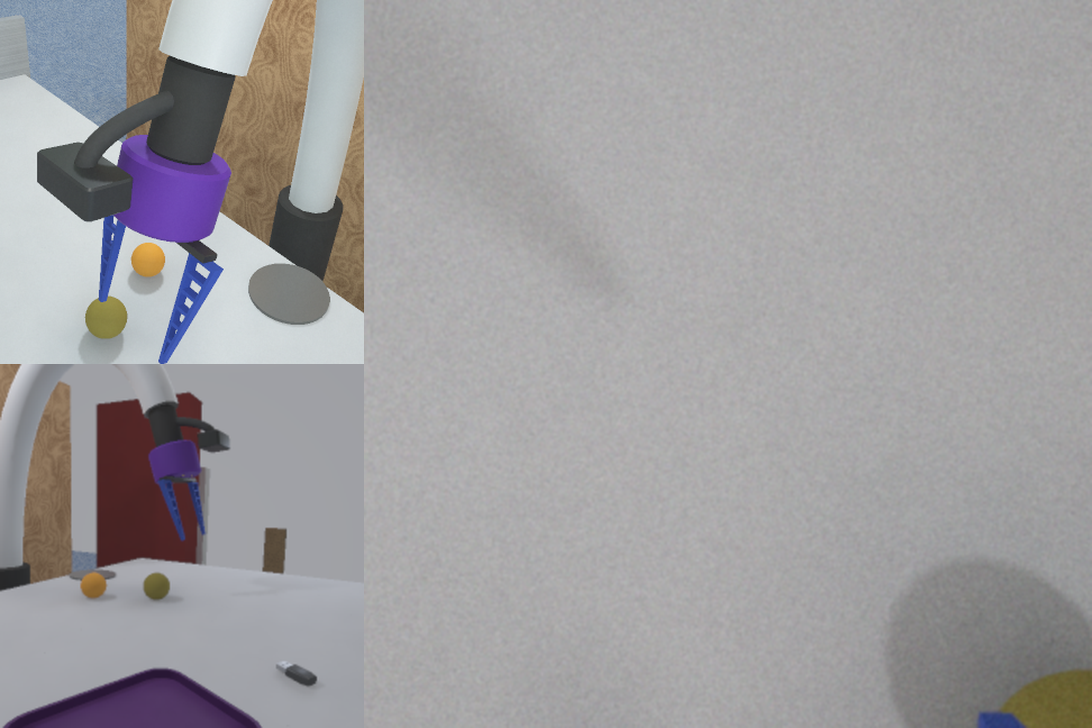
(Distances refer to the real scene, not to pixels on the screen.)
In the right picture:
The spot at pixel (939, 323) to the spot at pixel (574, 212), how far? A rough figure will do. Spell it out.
eight centimetres
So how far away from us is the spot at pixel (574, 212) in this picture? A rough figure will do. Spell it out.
twenty-four centimetres
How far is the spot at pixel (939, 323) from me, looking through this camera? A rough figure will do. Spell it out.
twenty-four centimetres
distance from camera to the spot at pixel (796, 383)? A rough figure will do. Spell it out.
twenty-four centimetres
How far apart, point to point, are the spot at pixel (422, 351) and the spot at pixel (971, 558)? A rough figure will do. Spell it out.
thirteen centimetres
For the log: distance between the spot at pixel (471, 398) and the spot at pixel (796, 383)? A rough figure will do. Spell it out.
seven centimetres
